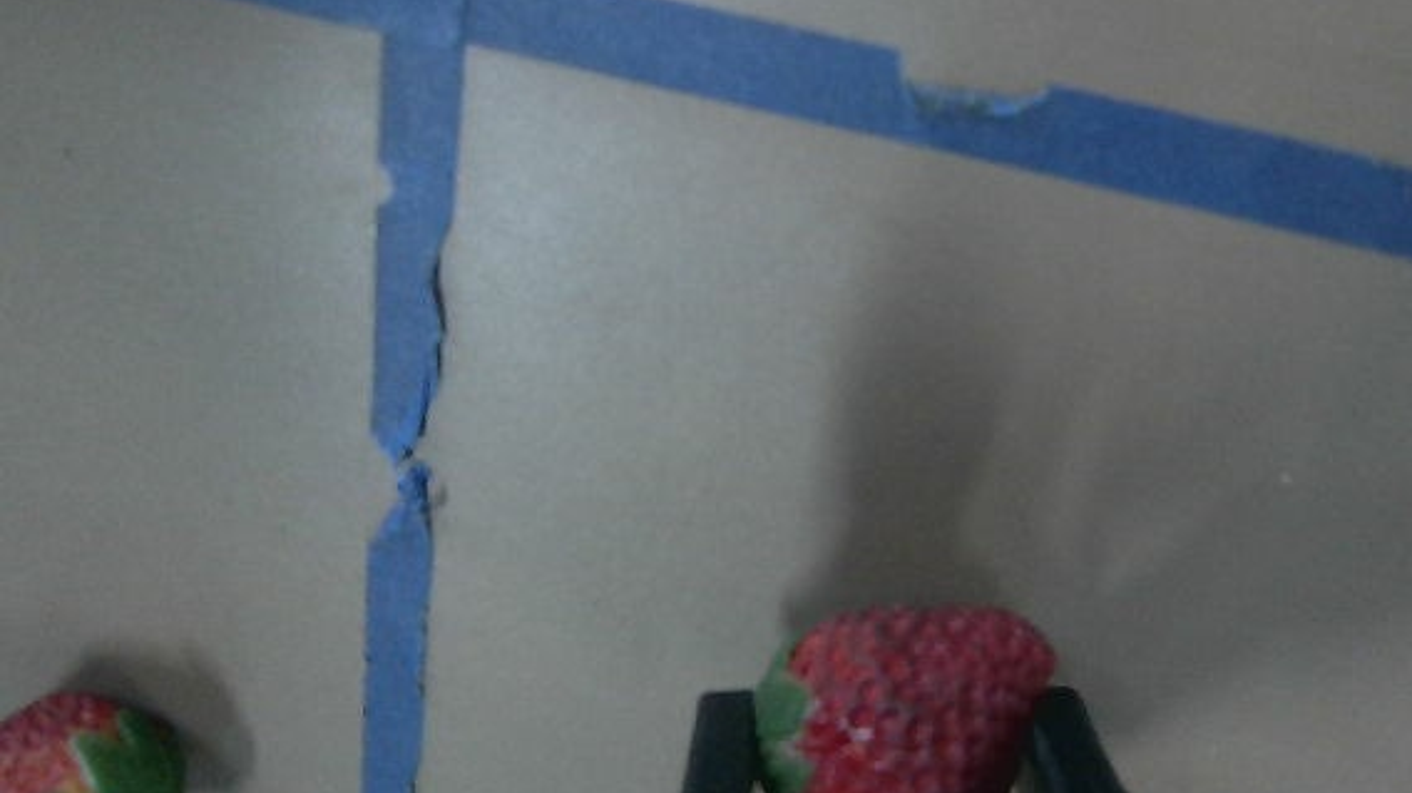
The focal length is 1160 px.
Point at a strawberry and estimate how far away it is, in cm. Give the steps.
Position in the image: (898, 709)
Endpoints: (759, 743), (1022, 743)
Size in pixels = 1022 - 759 = 263 px
Real size ~ 3.2 cm
Depth = focal length * real size / size in pixels = 1160 * 3.2 / 263 = 14.1 cm
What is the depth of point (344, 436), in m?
0.158
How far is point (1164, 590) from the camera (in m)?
0.148
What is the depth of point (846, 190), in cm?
13.2
